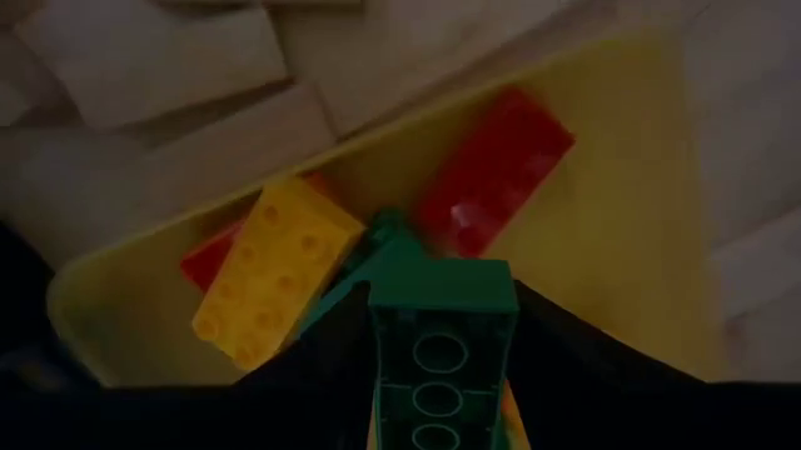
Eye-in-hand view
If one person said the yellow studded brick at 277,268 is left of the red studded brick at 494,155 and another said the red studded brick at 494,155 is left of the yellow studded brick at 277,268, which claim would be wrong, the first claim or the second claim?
The second claim

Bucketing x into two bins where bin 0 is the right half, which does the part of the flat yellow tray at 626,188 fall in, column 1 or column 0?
Column 0

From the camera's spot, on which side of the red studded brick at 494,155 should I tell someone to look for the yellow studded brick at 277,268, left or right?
Left

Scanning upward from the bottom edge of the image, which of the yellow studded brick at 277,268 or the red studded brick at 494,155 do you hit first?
The yellow studded brick

